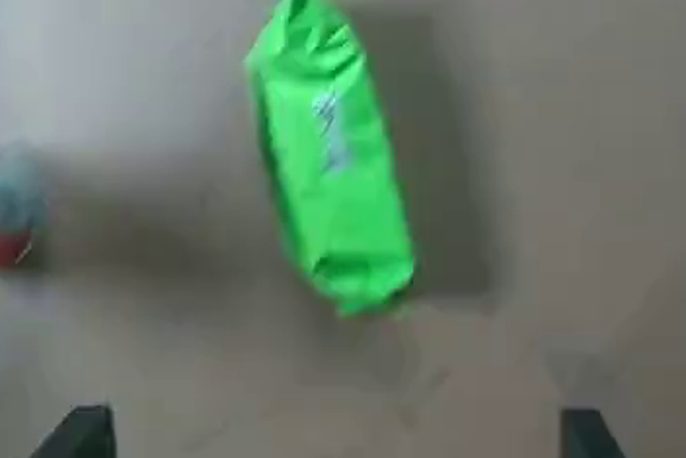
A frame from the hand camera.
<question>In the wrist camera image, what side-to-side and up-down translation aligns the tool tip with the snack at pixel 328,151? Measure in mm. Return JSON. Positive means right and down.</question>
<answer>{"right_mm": -10, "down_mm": -44}</answer>
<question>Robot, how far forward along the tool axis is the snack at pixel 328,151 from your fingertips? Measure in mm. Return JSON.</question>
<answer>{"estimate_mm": 96}</answer>
